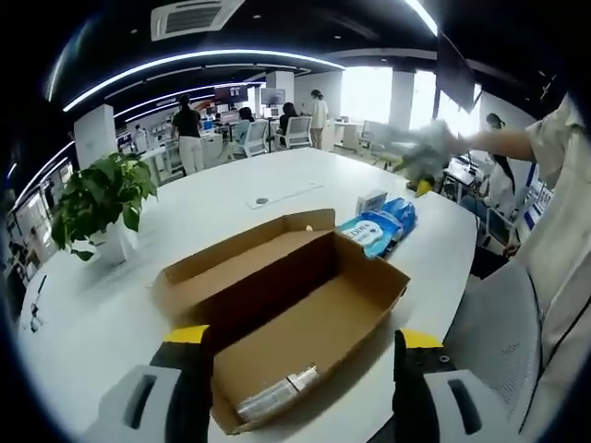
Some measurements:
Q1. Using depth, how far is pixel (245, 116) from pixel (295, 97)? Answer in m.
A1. approx. 4.01 metres

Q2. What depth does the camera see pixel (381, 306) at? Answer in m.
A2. approx. 0.30 metres

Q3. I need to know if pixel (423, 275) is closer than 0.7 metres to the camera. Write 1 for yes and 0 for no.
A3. 1

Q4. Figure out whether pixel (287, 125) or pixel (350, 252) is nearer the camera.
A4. pixel (350, 252)

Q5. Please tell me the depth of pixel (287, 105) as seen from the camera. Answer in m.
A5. approx. 2.66 metres

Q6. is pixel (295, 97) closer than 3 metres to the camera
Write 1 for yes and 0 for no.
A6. 0

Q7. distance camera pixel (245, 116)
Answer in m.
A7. approx. 2.32 metres

